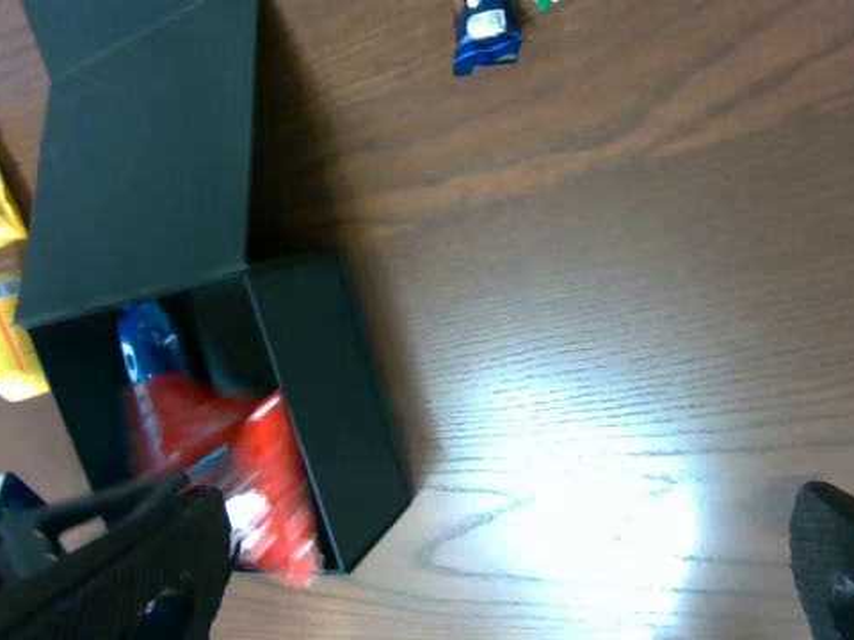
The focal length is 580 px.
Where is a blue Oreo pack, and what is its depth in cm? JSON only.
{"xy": [490, 34], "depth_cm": 28.1}
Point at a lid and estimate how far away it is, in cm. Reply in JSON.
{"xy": [137, 232], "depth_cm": 33.4}
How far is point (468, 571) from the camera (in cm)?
39.6
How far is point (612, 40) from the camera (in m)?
0.282
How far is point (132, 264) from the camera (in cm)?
33.1
